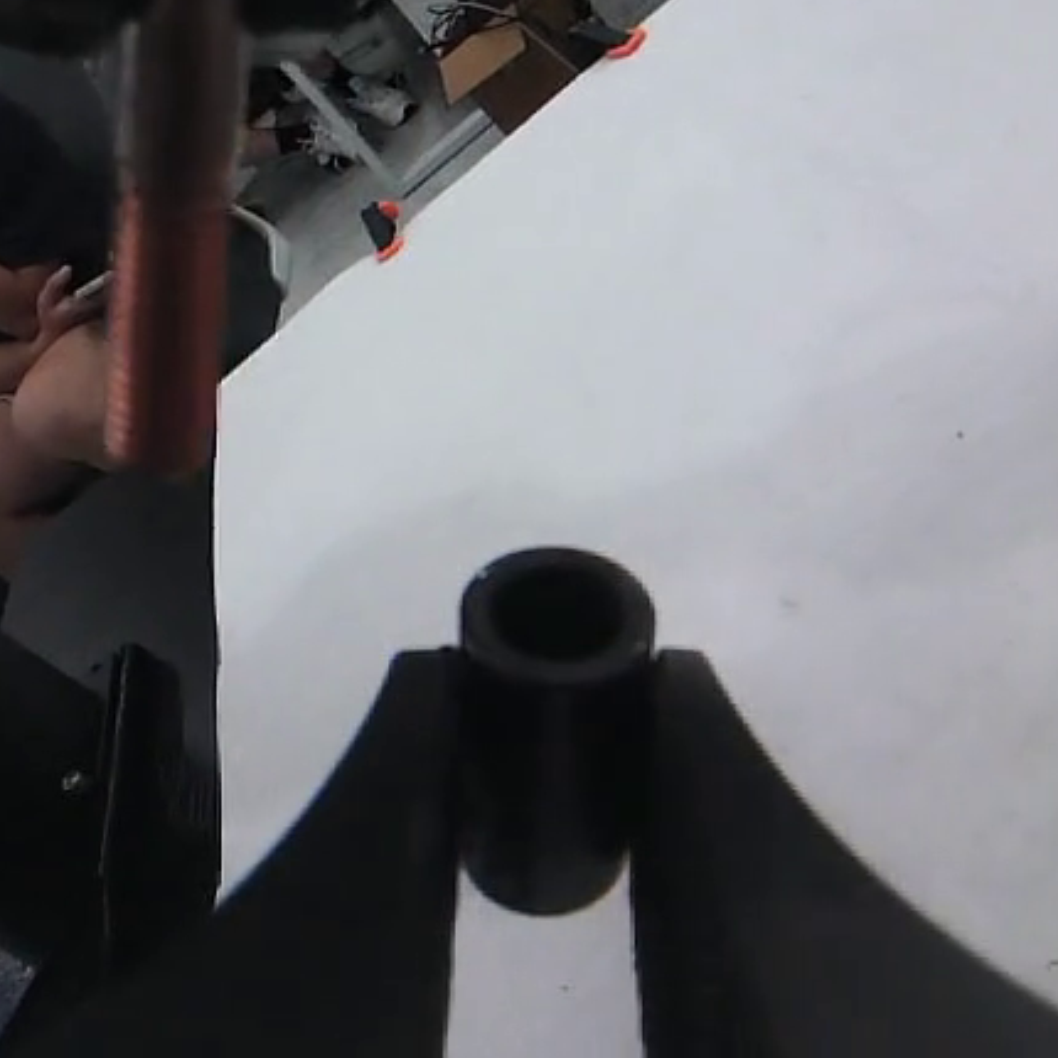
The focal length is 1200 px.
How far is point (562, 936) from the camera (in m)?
0.294
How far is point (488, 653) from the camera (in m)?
0.104
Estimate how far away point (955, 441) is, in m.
0.320
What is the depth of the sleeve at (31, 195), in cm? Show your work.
True size ≈ 20.6 cm
Endpoints: (31, 114), (31, 264)
Size in the image = 264 - 114 = 150 px
Depth = focal length · true size / size in the image = 1200 · 20.6 / 150 = 164.8 cm
